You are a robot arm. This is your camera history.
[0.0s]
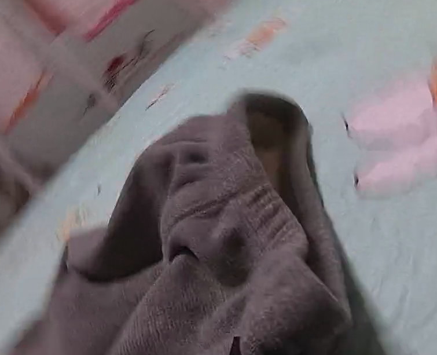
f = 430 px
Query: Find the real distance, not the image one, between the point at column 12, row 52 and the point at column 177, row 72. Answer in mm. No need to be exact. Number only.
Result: 1601
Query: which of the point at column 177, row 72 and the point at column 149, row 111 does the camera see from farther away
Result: point at column 177, row 72
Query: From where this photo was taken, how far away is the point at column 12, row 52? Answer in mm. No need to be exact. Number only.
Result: 2162
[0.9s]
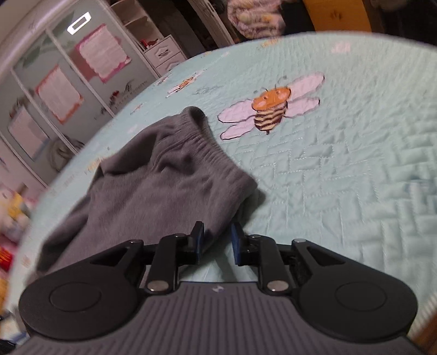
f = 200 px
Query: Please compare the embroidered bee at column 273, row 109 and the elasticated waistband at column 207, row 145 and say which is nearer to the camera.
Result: elasticated waistband
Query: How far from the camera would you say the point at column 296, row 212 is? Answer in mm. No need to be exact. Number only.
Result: 154
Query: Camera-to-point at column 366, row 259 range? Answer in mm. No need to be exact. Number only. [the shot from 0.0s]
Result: 177
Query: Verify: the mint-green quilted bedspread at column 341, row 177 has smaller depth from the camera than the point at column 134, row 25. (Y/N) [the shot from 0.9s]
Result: Y
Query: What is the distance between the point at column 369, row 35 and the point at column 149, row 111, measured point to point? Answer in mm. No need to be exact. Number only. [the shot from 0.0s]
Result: 615
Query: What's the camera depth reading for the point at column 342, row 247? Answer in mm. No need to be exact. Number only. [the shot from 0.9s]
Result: 115
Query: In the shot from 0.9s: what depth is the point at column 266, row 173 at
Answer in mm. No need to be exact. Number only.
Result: 201
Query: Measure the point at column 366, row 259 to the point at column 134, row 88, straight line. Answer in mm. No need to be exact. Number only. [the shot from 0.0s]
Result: 2293
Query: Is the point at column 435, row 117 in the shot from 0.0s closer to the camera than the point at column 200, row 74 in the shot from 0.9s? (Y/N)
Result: Y
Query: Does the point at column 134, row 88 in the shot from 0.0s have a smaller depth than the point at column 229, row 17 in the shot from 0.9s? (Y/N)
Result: N
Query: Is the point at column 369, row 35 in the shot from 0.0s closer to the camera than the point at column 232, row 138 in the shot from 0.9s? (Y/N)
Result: N
